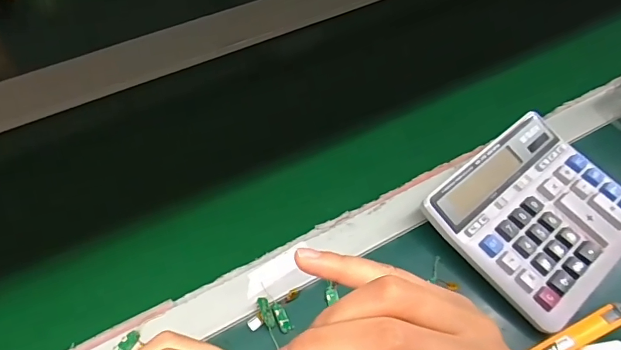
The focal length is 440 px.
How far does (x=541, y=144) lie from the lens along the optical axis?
1.597 ft

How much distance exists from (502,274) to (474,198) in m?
0.07

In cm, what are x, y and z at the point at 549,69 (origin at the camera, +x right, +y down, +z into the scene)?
(39.4, -17.5, 75.9)

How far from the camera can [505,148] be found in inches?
18.81

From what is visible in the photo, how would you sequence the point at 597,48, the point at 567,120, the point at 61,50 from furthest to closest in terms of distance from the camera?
the point at 61,50, the point at 597,48, the point at 567,120

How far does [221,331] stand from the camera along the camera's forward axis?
38.7cm

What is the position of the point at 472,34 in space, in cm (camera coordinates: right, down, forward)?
(34.3, -30.1, 95.9)

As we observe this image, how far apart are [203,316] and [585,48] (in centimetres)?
67.4

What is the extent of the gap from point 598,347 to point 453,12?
2.599 ft

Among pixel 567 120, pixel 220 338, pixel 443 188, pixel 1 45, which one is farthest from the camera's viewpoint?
pixel 1 45

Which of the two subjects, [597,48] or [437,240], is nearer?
[437,240]

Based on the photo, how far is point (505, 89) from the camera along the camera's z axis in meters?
0.88

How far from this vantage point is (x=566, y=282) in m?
0.41

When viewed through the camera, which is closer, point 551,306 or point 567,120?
point 551,306

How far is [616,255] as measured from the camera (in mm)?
440

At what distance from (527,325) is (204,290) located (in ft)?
0.97

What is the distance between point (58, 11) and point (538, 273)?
1.00 metres

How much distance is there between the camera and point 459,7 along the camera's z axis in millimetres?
974

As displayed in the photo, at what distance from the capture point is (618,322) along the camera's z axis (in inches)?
16.21

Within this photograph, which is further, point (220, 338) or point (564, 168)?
point (564, 168)

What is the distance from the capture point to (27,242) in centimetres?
88.9

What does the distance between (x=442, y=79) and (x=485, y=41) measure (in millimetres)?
154

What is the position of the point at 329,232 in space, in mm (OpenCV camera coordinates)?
(18, 58, 450)
